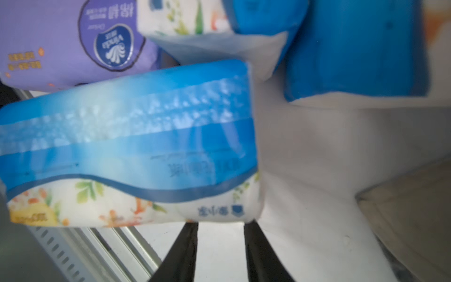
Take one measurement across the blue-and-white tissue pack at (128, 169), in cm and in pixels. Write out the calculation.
Physical size ≈ 6.3 cm
Opposite edges: (119, 78), (134, 224)
Size in pixels = √((134 - 119)² + (224 - 78)²) = 147 px
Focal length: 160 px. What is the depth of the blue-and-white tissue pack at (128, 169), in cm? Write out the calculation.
Distance from the camera = focal length × physical size / size in pixels = 160 × 6.3 / 147 = 6.9 cm
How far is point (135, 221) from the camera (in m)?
0.074
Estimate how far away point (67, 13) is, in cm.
10.0
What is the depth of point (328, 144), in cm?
14.0
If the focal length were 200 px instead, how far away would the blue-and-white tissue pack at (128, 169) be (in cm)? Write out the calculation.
Distance from the camera = focal length × physical size / size in pixels = 200 × 6.3 / 147 = 8.6 cm
